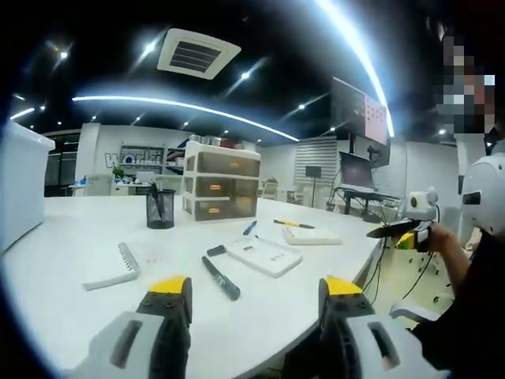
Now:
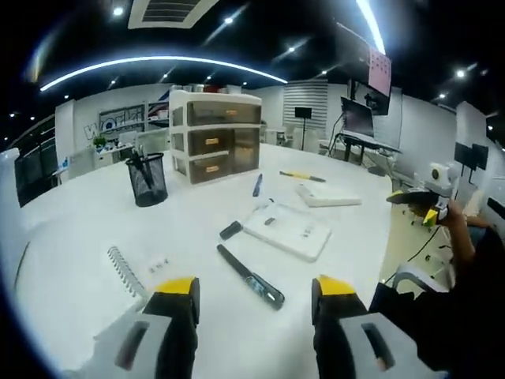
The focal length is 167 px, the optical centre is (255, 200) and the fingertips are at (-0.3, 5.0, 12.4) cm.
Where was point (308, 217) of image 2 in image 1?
[283, 249]
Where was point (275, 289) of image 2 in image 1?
[236, 286]
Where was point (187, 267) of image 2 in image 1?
[176, 265]
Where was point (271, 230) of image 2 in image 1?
[247, 253]
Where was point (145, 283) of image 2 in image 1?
[141, 265]
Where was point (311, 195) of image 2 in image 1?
[292, 235]
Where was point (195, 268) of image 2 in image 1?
[182, 267]
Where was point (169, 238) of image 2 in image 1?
[168, 249]
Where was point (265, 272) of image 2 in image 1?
[232, 277]
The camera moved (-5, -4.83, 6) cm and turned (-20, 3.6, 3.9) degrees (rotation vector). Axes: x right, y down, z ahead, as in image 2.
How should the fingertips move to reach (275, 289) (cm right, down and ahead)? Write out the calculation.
Match in image 1: (236, 286)
Lens distortion: large, but it mostly cancels out here
Without the rotation = (236, 286) rotated by (20, -3.6, -3.9) degrees = (231, 223)
Disparity in y = 223 − 289 = -66 px
Pixels from centre = 223 − 200 = 23 px
Depth = (focal length × move down − pixels from centre × move ahead) / disparity = (167 × (-4.83) − 23 × 6) / (-66) = (-806.61 − 138) / (-66) = -944.61 / (-66) = 14.3 cm
Right of the camera ≈ 1.9 cm
Down from the camera ≈ 8.4 cm
Offset = (right, down, depth) − fingertips = (1.9, 8.4, 14.3) − (-0.3, 5.0, 12.4) = (2.2, 3.4, 1.9) cm
Between the fingers? no
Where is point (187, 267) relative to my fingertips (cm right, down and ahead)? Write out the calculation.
Match in image 1: (176, 265)
Lens distortion: too large to triangulate
Estimated depth ≈ 17.0 cm
Right of the camera ≈ -7.9 cm
Down from the camera ≈ 7.6 cm
Offset = (right, down, depth) − fingertips = (-7.9, 7.6, 17.0) − (-0.3, 5.0, 12.4) = (-7.6, 2.6, 4.6) cm
Between the fingers? no
